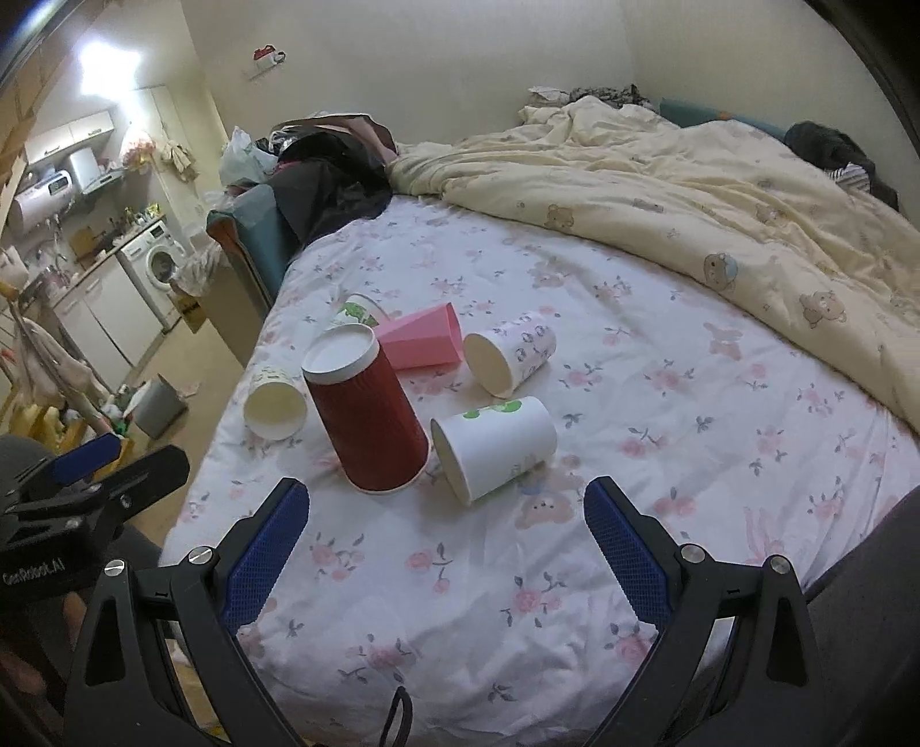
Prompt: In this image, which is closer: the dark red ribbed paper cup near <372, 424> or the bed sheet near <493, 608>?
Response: The bed sheet

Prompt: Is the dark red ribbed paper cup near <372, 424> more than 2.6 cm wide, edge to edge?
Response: Yes

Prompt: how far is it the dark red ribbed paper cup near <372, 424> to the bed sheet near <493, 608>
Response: 156 mm

